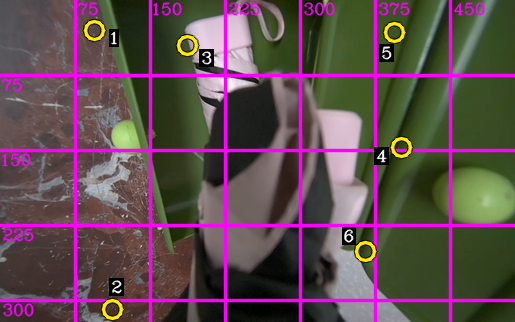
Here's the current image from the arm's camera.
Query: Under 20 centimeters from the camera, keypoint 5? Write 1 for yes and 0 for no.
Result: 1
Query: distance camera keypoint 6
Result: about 14.2 centimeters
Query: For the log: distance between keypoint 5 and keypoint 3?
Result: about 14.9 centimeters
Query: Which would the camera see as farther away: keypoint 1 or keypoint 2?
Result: keypoint 2
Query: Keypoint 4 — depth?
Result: about 10.7 centimeters
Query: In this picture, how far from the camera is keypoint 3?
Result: about 15.7 centimeters
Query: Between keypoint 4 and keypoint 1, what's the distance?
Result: about 21.9 centimeters
